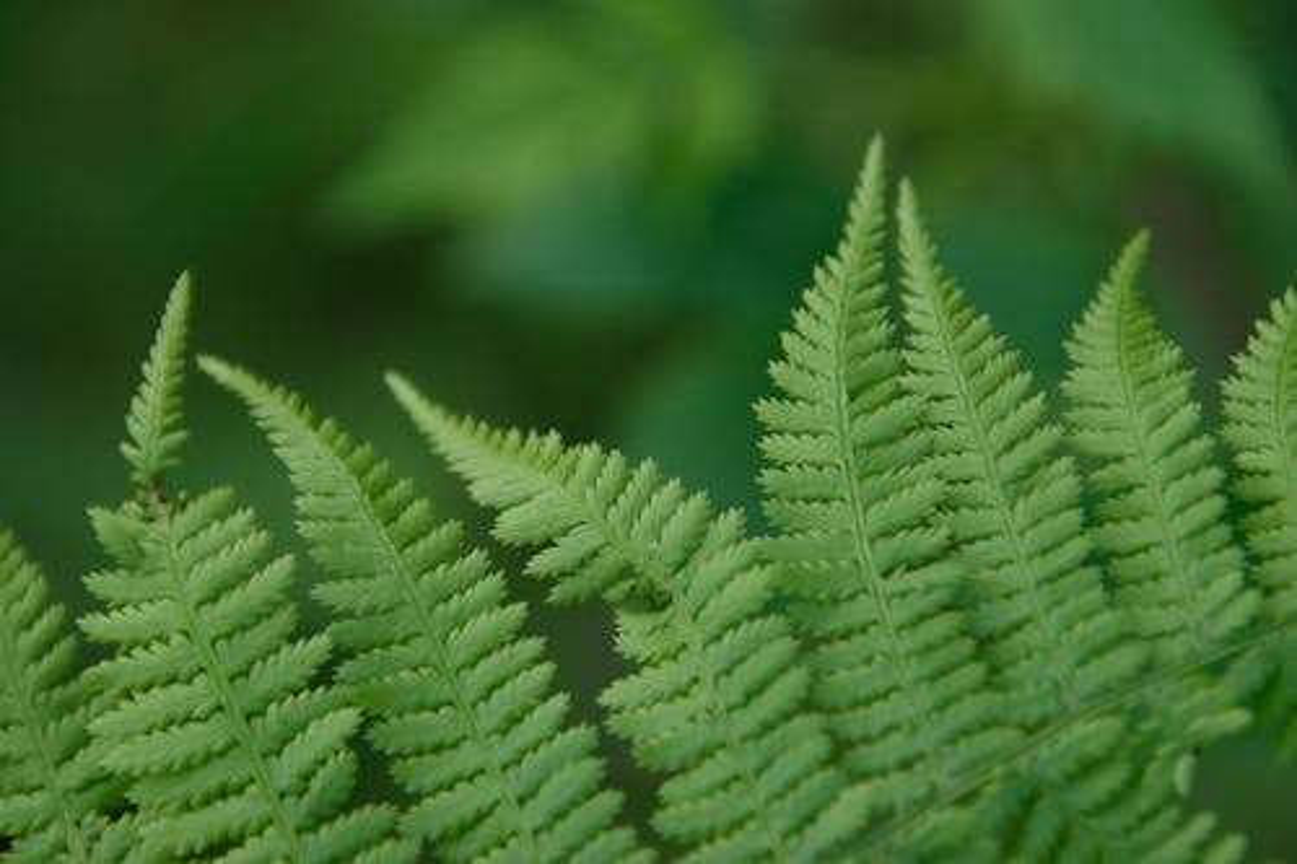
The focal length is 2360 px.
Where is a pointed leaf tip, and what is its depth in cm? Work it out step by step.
Position in the image: (162, 395)
Edge pixels: (143, 489), (182, 273)
Size in pixels = sqrt((182 - 143)^2 + (489 - 273)^2) = 219 px
Physical size ≈ 2.9 cm
Distance from the camera = focal length * physical size / size in pixels = 2360 * 2.9 / 219 = 31.3 cm
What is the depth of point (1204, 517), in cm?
32.2
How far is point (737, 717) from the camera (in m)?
0.320
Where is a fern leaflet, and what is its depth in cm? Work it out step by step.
Position in the image: (872, 530)
Edge pixels: (872, 146), (961, 841)
Size in pixels = sqrt((961 - 872)^2 + (841 - 146)^2) = 701 px
Physical size ≈ 9.6 cm
Distance from the camera = focal length * physical size / size in pixels = 2360 * 9.6 / 701 = 32.3 cm
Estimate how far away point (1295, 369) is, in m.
0.317
